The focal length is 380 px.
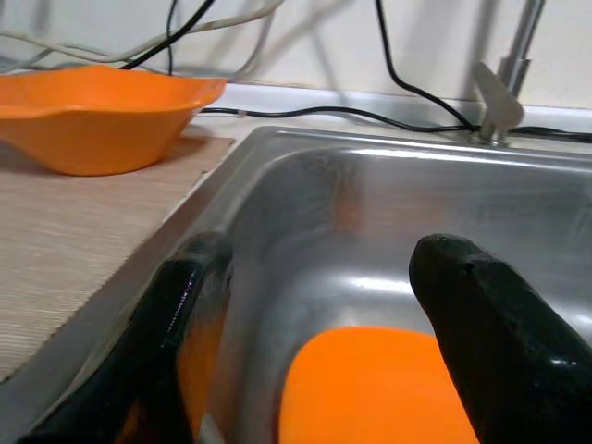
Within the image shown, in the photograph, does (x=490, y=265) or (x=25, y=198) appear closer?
(x=490, y=265)

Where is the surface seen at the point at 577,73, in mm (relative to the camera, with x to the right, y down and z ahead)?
(332, -168, 432)

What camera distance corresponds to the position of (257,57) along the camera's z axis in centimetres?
46.7

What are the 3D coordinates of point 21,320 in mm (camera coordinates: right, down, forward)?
(-102, 39, 137)

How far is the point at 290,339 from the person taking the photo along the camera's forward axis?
363mm

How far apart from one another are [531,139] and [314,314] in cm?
32.6

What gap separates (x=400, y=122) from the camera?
1.509 ft

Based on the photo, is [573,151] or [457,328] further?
[573,151]

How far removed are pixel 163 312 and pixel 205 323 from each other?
0.48 inches

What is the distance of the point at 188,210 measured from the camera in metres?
0.234

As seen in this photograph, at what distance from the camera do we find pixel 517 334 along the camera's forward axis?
61 millimetres

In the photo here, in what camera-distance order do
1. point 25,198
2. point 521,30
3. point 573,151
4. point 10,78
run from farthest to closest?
1. point 573,151
2. point 521,30
3. point 10,78
4. point 25,198

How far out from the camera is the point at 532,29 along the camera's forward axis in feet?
1.178

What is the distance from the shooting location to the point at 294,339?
1.206ft

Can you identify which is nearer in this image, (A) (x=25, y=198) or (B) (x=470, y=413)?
(B) (x=470, y=413)

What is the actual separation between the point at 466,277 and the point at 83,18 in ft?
1.828

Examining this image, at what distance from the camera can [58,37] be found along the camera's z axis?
1.573 feet

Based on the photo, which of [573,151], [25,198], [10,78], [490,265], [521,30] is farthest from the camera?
[573,151]

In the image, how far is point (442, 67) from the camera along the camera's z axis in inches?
17.56

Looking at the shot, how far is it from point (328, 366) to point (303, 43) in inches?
14.54

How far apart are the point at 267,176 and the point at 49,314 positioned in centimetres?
20.7

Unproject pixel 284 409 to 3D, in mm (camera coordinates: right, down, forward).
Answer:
(-8, 148, 283)

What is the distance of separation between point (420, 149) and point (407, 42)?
0.477 feet
